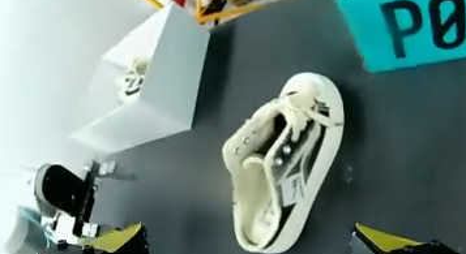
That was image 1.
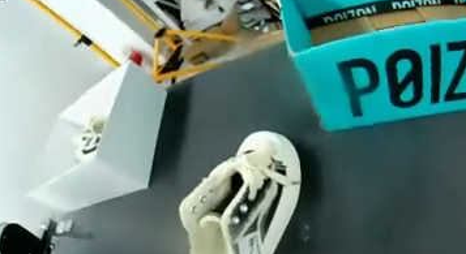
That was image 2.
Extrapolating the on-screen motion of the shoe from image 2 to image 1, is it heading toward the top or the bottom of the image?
the top
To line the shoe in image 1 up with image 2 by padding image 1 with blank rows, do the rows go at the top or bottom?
top
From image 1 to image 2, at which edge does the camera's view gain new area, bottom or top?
top
